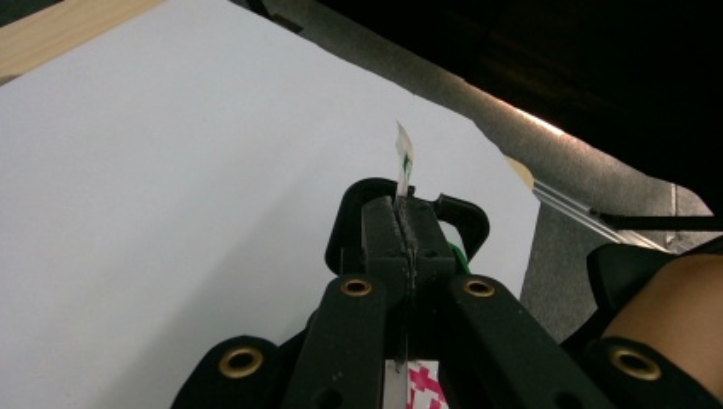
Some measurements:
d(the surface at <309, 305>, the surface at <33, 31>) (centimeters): 44
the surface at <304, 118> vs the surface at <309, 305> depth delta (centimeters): 10
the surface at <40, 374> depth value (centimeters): 23
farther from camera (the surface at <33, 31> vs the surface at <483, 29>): surface at <483, 29>
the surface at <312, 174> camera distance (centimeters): 36
